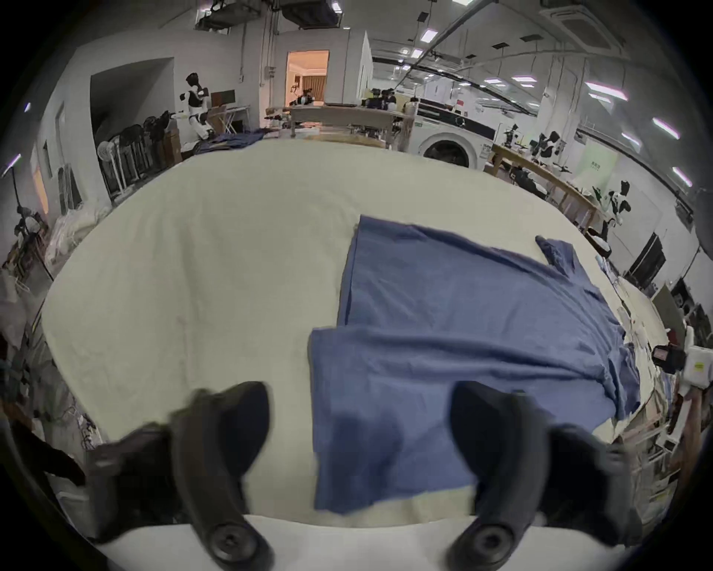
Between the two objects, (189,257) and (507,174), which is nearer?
(189,257)

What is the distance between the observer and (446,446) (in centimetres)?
13.0

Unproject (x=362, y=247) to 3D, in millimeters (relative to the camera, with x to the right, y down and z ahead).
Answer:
(7, -52, 280)

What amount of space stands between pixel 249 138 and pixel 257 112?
17.086 ft

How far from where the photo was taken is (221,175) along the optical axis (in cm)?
44.0

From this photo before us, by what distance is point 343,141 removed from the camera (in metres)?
1.475

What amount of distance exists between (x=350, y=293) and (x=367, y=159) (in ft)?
1.997

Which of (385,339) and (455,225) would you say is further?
(455,225)

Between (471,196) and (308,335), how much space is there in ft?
1.975

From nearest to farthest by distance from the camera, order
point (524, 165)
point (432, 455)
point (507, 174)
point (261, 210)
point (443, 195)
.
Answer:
point (432, 455)
point (261, 210)
point (443, 195)
point (524, 165)
point (507, 174)

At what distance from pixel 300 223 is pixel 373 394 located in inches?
10.14

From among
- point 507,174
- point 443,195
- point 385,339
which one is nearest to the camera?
point 385,339

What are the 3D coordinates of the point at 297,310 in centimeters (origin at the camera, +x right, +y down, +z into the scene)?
(-6.0, 2.5, 20.6)

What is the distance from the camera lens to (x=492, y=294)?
0.255 metres

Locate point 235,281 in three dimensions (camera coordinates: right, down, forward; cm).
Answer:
(-13.9, -0.5, 21.9)

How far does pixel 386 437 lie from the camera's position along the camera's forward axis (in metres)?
0.134

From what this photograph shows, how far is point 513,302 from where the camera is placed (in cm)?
25.0

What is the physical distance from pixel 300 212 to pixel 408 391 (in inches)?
11.95

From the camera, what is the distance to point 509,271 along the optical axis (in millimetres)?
295

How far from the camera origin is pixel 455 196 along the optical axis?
502mm

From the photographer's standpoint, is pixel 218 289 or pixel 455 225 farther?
pixel 455 225

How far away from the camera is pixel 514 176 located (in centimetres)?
333.0

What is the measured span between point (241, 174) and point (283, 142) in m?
0.467
